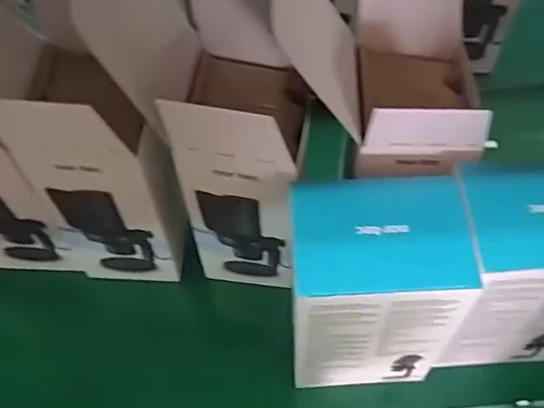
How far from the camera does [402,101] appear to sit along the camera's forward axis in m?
0.583

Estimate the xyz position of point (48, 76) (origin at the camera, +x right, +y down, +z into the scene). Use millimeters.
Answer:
(-215, -118, 561)

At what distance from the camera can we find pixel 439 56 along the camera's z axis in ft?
1.837

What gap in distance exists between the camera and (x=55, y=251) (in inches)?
25.92

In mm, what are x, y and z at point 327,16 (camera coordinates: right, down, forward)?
(55, -169, 525)

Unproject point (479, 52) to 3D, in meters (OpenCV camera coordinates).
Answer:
(0.324, -0.226, 0.842)

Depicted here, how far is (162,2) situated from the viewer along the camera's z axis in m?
0.723

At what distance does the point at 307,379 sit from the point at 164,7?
49.6 cm

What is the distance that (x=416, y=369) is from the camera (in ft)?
1.816

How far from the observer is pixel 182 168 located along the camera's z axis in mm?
513

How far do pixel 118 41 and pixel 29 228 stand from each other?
28.0cm

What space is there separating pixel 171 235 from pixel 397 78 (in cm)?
30.4

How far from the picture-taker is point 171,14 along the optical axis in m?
0.735

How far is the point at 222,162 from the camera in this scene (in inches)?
19.23

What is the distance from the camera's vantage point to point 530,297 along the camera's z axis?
45.2 cm
